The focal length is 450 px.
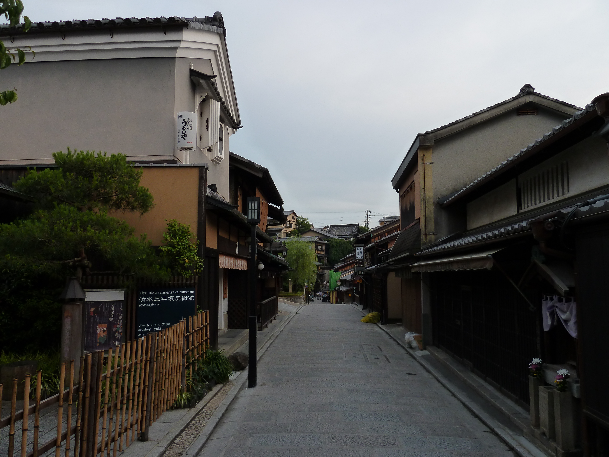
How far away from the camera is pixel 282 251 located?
33969mm

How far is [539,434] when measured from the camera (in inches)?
257

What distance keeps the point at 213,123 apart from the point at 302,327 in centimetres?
1221

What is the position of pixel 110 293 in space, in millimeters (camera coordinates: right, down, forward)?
(-4508, 1497, 10438)

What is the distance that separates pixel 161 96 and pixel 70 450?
1051 centimetres

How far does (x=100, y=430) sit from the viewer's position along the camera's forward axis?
21.8 feet

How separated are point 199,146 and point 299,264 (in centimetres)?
4176

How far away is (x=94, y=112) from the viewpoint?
13547 millimetres

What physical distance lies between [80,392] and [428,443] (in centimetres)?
496

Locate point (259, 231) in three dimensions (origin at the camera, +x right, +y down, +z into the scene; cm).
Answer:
(-182, 10, 1822)

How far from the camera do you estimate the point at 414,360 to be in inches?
561

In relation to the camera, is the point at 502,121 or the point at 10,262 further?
the point at 502,121

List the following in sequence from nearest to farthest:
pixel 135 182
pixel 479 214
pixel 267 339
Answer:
pixel 135 182, pixel 479 214, pixel 267 339

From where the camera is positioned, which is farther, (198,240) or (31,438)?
(198,240)

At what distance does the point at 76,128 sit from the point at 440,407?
12.5 metres

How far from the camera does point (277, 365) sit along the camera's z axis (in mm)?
13164

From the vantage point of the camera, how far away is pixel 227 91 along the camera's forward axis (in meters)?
18.4

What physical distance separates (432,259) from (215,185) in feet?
24.2

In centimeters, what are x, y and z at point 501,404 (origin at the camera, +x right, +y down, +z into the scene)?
(369, 328, 840)

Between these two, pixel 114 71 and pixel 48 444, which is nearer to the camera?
pixel 48 444

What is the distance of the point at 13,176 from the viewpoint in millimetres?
11406

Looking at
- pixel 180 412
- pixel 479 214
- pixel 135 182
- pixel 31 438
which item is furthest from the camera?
pixel 479 214

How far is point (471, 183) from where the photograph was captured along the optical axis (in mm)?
15000
